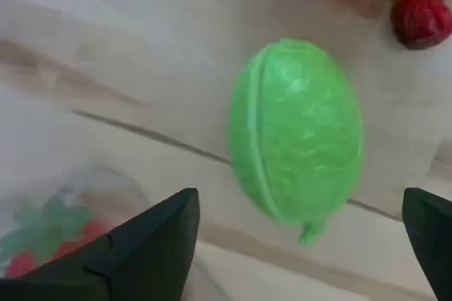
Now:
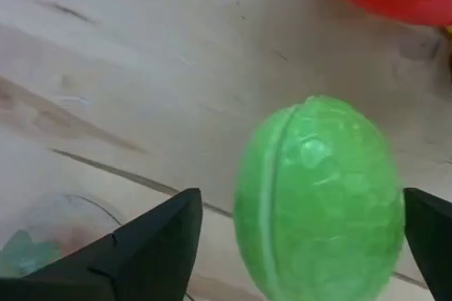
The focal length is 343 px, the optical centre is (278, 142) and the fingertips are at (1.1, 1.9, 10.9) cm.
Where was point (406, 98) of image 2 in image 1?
[359, 48]
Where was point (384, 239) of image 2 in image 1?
[348, 152]
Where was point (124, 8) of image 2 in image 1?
out of view
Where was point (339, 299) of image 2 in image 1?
[319, 202]
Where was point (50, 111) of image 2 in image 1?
[70, 76]
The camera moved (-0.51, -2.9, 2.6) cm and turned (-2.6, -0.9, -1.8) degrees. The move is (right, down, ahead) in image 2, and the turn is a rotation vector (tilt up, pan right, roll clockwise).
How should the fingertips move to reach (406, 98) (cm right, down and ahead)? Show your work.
In image 1: (359, 48)
Lens distortion: small
With the camera's turn undone = (359, 48) rotated by (2.6, 0.9, 1.8) degrees = (369, 33)
Parallax in y = 33 − 98 = -65 px
Pixels from centre = 33 − 142 = -109 px
Depth = (focal length × move down − pixels from centre × move ahead) ÷ parallax = (343 × (-2.9) − (-109) × 2.6) ÷ (-65) = (-994.7 − (-283.4)) ÷ (-65) = -711.3 ÷ (-65) = 10.9 cm
Right of the camera = (x − centre x) × depth ÷ focal length = (406 − 278) × 10.9 ÷ 343 = 4.1 cm
Down from the camera = (y − centre y) × depth ÷ focal length = (98 − 142) × 10.9 ÷ 343 = -1.4 cm
Offset = (right, down, depth) − fingertips = (4.1, -1.4, 10.9) − (1.1, 1.9, 10.9) = (3.0, -3.3, 0.0) cm
Would the fingertips close on that exact spot? no
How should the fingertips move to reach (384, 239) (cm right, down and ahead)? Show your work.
In image 1: (348, 152)
Lens distortion: small
With the camera's turn undone = (348, 152) rotated by (2.6, 0.9, 1.8) degrees = (353, 139)
Parallax in y = 139 − 239 = -100 px
Pixels from centre = 139 − 142 = -3 px
Depth = (focal length × move down − pixels from centre × move ahead) ÷ parallax = (343 × (-2.9) − (-3) × 2.6) ÷ (-100) = (-994.7 − (-7.8)) ÷ (-100) = -986.9 ÷ (-100) = 9.9 cm
Right of the camera = (x − centre x) × depth ÷ focal length = (384 − 278) × 9.9 ÷ 343 = 3.1 cm
Down from the camera = (y − centre y) × depth ÷ focal length = (239 − 142) × 9.9 ÷ 343 = 2.8 cm
Offset = (right, down, depth) − fingertips = (3.1, 2.8, 9.9) − (1.1, 1.9, 10.9) = (2.0, 0.9, -1.0) cm
Would the fingertips close on that exact spot? maybe
